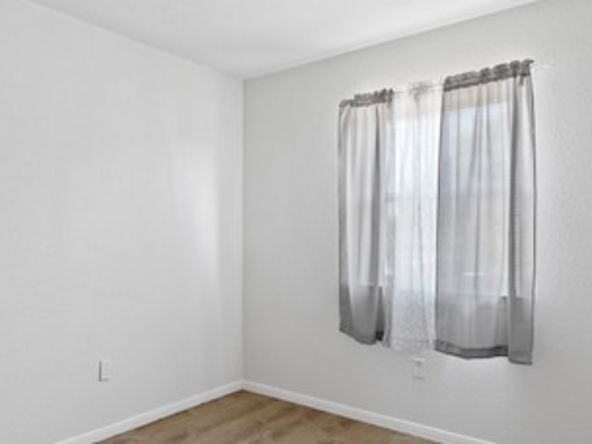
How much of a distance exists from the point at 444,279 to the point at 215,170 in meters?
1.77

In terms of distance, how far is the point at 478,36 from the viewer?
11.1ft

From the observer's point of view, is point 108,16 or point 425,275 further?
point 425,275

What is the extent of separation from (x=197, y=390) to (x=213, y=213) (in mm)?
1337

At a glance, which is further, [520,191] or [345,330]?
[345,330]

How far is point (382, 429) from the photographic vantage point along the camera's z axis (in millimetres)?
3534

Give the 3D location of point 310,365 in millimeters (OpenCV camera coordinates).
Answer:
(69, 1058, 3883)

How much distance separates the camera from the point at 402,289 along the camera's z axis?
3.47 meters

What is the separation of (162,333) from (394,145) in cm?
197

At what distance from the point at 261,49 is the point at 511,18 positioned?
57.4 inches

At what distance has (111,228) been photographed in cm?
306

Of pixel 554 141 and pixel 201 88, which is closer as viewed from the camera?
pixel 554 141

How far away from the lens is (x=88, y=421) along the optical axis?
288 centimetres

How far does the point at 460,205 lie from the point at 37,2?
8.70 feet

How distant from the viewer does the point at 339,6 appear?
3.06 metres

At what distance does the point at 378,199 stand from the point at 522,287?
948 millimetres

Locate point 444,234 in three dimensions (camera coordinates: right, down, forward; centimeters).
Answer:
(82, 8, 331)

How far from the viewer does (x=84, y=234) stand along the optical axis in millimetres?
2880

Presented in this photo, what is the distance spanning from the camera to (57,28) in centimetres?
274

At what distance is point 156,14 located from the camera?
115 inches

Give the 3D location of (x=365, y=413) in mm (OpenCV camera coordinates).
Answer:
(425, 1306, 3652)
